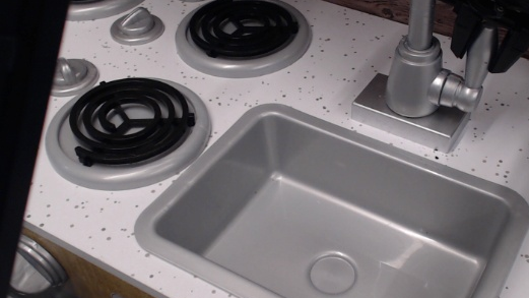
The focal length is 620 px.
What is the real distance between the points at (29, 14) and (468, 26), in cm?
36.1
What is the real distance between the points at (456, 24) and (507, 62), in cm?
4.8
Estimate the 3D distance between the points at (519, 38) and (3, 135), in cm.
36.9
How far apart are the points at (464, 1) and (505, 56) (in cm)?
5.4
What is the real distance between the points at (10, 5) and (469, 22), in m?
0.363
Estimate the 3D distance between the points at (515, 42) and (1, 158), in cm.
37.1
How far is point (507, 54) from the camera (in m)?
0.451
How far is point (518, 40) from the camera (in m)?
0.435
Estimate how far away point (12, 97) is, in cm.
13.9
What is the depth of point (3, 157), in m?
0.146
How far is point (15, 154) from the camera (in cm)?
14.8
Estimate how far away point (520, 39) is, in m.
0.434
